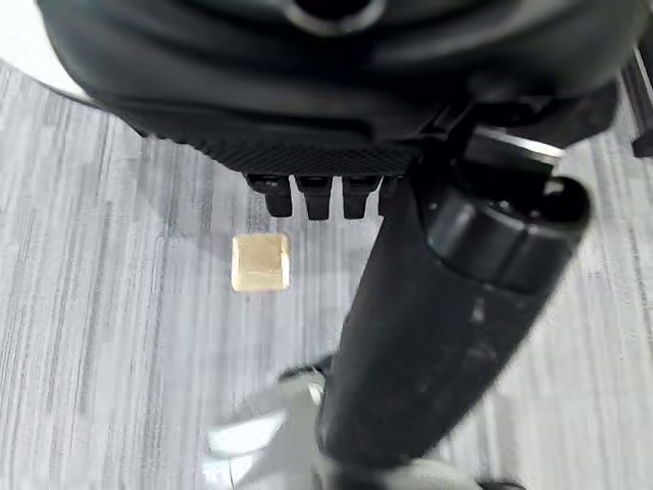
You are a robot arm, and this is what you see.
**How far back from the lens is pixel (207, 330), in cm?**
Its depth is about 63.5 cm.

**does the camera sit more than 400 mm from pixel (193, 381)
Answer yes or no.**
Yes.

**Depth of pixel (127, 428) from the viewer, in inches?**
Its depth is about 24.0 in.

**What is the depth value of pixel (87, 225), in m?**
Estimated at 0.698 m.

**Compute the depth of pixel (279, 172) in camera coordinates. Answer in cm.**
I'd estimate 8.7 cm.

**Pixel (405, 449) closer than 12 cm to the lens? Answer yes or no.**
Yes.

